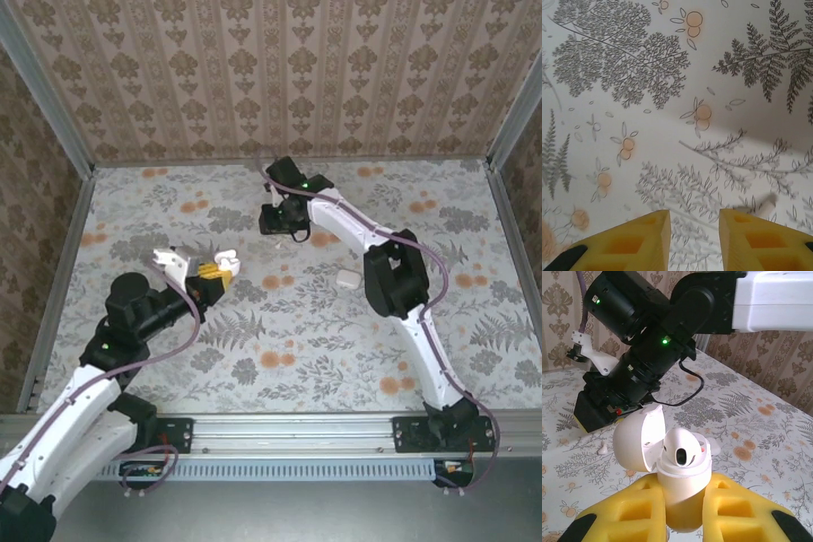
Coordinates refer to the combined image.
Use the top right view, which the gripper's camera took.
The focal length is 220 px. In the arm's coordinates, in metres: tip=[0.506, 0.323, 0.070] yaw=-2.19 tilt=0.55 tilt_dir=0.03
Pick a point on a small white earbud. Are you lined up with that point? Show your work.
Small white earbud: pixel (767, 204)
Spot straight below the gripper: (720, 190)
Offset right in the image ≈ 0.028 m
Offset up in the image ≈ -0.007 m
Image right, in the arm's axes = (cos(yaw), sin(yaw)) = (cos(-2.19), sin(-2.19)) = (-0.580, -0.814)
Image up, in the arm's axes = (-sin(yaw), cos(yaw)) = (0.814, -0.580)
Move = offset right × image right + offset up × image up = 0.028 × (-0.580, -0.814) + (-0.007) × (0.814, -0.580) = (-0.022, -0.019) m
Target = tip + move = (0.506, 0.323) + (-0.022, -0.019) = (0.484, 0.304) m
Length of the move = √((-0.022)² + (-0.019)²) = 0.029 m
Lined up (within 0.02 m)? 0.029 ≥ 0.02, so no
